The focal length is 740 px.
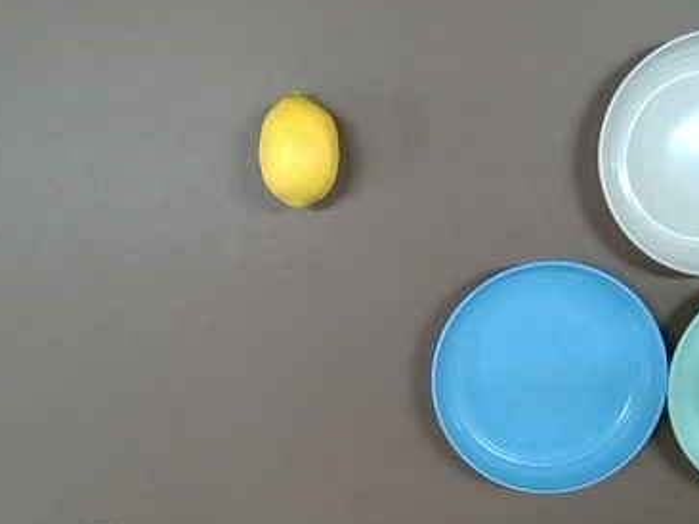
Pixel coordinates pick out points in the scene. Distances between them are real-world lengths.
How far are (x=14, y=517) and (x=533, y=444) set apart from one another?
0.468 m

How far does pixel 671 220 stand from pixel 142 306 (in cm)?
45.3

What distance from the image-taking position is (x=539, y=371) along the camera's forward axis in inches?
24.52

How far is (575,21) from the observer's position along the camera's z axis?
0.606m

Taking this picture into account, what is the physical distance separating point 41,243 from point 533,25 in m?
0.454

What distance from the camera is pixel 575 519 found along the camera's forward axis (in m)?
0.635

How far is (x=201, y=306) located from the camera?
2.113 ft

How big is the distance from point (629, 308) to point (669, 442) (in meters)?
0.130

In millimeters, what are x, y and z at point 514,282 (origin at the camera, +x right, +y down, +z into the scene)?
(139, 17, 614)

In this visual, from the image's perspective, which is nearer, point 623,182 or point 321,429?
point 623,182

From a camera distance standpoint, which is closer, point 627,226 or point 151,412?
point 627,226

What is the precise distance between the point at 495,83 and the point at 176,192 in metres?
0.283

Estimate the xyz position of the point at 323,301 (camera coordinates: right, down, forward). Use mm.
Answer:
(-22, 34, 637)

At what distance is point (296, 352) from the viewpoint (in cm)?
64.1

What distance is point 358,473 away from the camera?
64.6 centimetres

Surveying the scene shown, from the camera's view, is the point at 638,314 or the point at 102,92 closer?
the point at 638,314

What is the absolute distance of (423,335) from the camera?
24.93 inches

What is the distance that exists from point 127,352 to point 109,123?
7.71 inches

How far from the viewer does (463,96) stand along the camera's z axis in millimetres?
617

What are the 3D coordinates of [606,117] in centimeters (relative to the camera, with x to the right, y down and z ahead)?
(20.5, -11.5, 58.5)

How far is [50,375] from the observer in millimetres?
657
